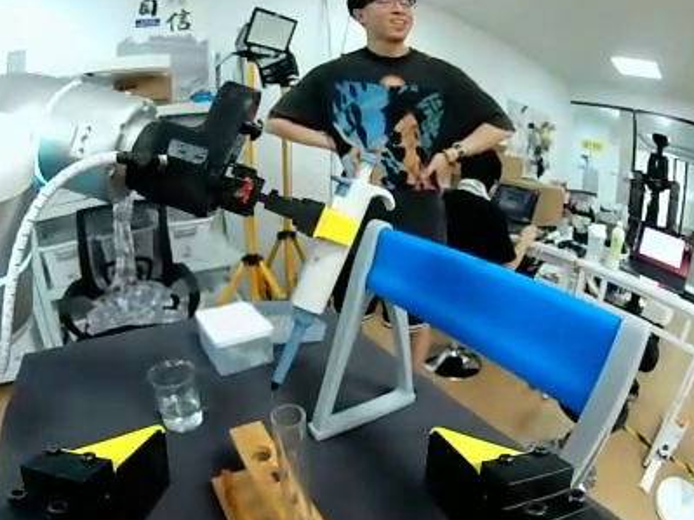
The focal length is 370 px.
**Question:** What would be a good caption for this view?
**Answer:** A robot arm handles a pipette above a lab table while a person looks on.

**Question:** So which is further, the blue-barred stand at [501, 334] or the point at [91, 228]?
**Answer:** The point at [91, 228].

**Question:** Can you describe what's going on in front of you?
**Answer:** A robot arm is holding a white pipette over a dark table with a beaker of clear liquid, a test tube in a wooden holder, a plastic box and a stand with a blue bar. A person in a black graphic T-shirt stands behind the table with hands on hips. Further back, someone sits at a desk with a laptop in a busy lab or workshop.

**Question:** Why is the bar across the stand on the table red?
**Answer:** The bar on that stand is actually blue, not red.

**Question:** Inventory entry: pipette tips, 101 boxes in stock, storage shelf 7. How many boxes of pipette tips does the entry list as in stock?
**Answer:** 101 boxes

